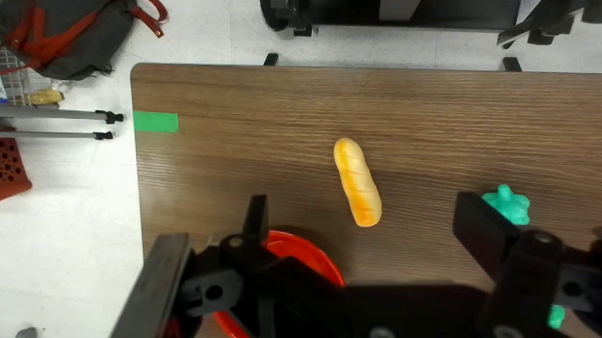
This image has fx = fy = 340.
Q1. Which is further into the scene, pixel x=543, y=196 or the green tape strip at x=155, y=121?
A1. green tape strip at x=155, y=121

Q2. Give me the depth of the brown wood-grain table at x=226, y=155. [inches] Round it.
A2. 16

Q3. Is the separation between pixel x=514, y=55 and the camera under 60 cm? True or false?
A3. False.

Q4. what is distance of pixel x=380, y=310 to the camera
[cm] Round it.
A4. 8

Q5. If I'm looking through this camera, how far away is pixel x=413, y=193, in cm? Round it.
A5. 38

